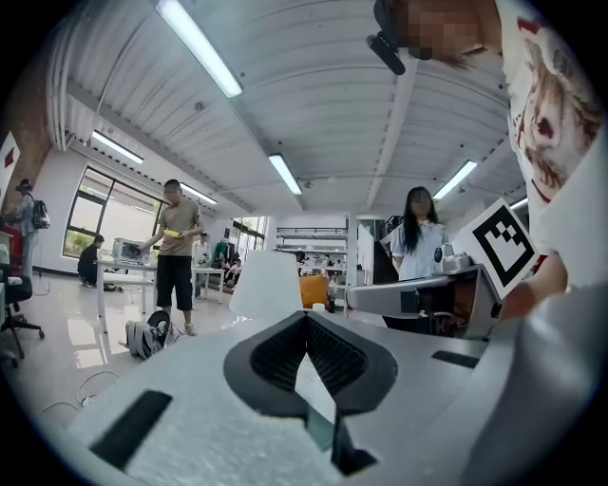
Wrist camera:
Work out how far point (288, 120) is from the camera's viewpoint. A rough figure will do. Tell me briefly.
I'd say 1.6 m.
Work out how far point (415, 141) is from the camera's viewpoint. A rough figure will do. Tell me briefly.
I'd say 1.6 m.
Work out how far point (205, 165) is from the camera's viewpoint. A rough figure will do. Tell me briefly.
I'd say 2.6 m.
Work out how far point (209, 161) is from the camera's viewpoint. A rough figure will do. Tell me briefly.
I'd say 2.5 m.
